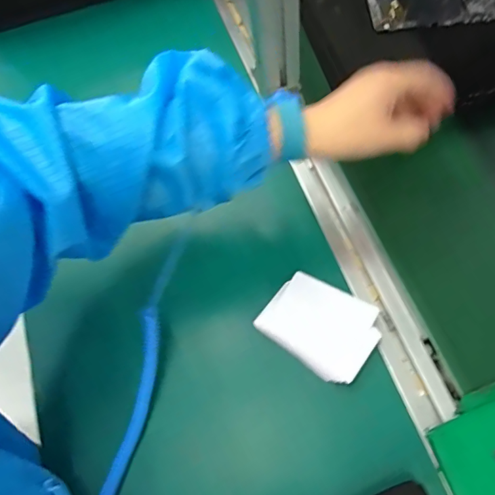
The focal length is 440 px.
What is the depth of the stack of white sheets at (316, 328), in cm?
41.1
